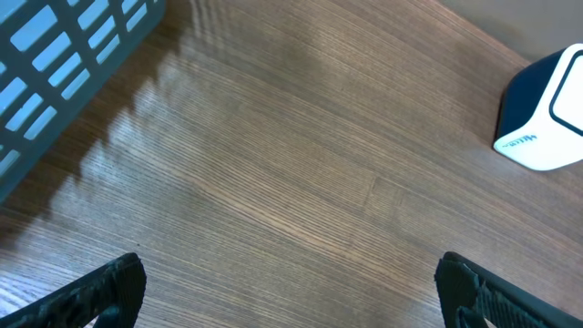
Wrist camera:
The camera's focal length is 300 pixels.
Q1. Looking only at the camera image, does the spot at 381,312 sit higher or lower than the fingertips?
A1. lower

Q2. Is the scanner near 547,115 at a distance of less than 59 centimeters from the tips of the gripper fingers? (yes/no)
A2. yes

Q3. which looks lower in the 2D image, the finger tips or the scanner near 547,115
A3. the finger tips

